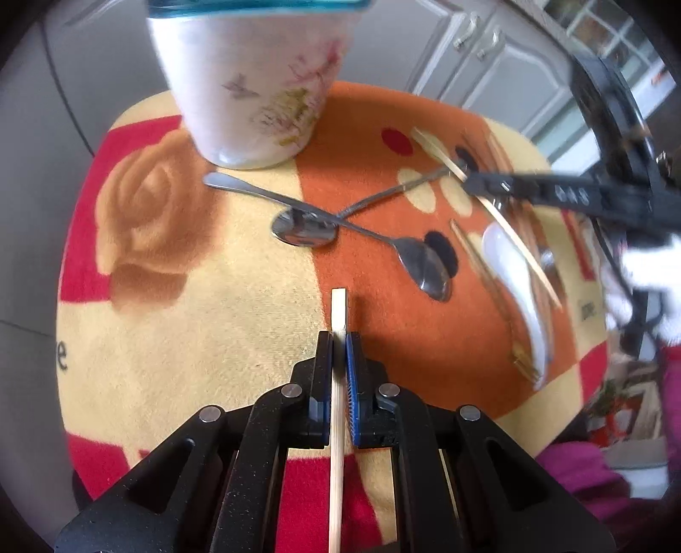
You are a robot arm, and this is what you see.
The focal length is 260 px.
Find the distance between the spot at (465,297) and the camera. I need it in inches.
6.5 inches
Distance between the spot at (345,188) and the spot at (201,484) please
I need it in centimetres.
17.3 centimetres
